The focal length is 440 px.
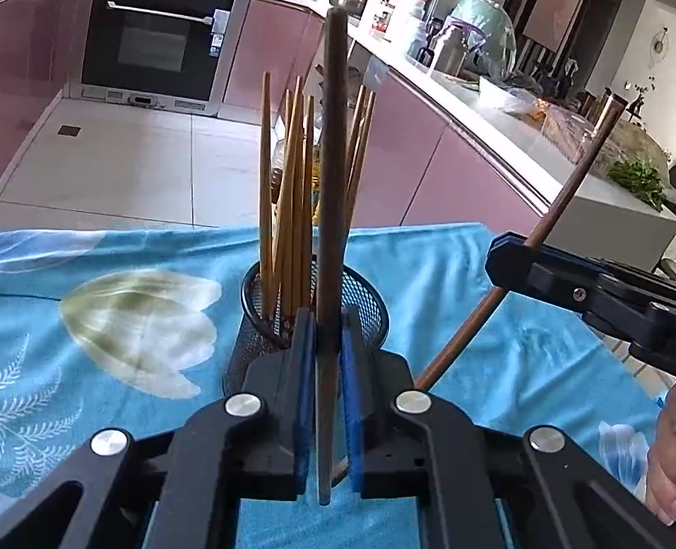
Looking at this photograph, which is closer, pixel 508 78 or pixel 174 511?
pixel 174 511

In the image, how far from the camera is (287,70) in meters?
2.243

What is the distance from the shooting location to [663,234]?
2.991 ft

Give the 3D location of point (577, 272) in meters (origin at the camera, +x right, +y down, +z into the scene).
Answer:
(0.093, 0.002, 0.151)

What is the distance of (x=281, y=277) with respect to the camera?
0.272 m

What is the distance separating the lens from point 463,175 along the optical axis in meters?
0.966

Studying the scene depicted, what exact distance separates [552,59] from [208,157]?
3.253 m

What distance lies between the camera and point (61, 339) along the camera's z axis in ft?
0.869

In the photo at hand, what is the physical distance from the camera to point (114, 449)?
68 mm

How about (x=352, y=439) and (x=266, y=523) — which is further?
(x=266, y=523)

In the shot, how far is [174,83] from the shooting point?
82.51 inches

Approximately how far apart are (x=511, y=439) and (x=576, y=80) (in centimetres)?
314.7

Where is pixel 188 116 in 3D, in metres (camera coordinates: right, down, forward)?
(-0.843, -0.869, 2.228)

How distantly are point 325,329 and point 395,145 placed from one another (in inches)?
47.78

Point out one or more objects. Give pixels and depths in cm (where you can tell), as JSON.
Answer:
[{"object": "standing chopsticks", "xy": [290, 191], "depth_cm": 26.4}, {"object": "mesh holder", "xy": [369, 309]}]

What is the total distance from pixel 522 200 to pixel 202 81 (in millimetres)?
1973

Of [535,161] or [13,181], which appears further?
[13,181]

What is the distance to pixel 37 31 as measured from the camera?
1198 millimetres
